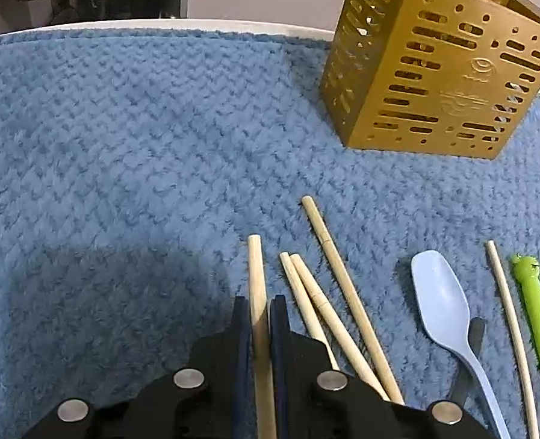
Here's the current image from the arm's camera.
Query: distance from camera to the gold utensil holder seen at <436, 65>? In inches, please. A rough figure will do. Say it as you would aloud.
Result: Eight inches
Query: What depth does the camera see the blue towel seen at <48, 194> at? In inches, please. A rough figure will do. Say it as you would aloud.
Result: Seven inches
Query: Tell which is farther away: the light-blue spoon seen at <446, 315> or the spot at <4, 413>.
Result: The light-blue spoon seen at <446, 315>
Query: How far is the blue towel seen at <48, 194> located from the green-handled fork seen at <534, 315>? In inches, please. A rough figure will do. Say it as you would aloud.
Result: Twelve inches
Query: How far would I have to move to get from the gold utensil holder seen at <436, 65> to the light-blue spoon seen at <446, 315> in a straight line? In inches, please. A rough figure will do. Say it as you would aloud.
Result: Six inches
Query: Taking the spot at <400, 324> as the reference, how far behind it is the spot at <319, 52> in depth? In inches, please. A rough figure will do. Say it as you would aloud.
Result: Six inches
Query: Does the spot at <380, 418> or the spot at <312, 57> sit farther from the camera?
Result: The spot at <312, 57>
